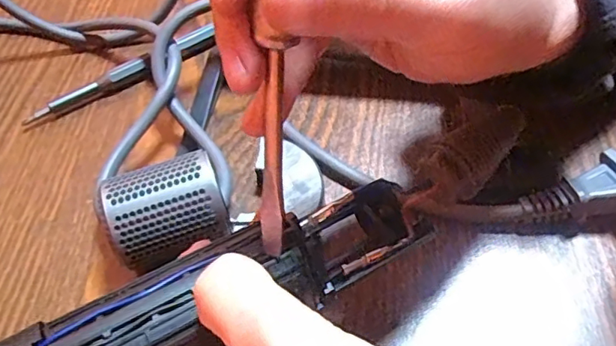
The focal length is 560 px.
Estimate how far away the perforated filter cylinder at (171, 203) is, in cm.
22.8
